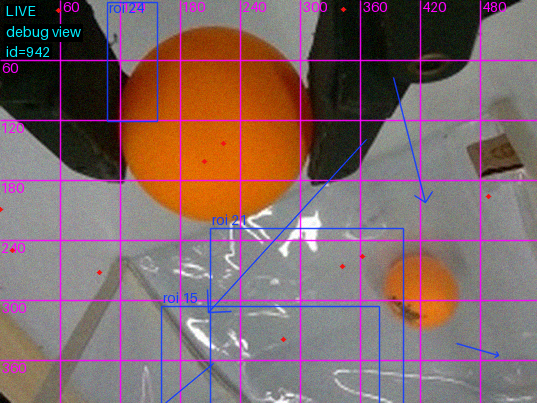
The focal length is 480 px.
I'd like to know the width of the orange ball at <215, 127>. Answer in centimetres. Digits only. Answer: 3.5
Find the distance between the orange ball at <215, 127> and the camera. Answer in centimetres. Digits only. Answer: 7.8
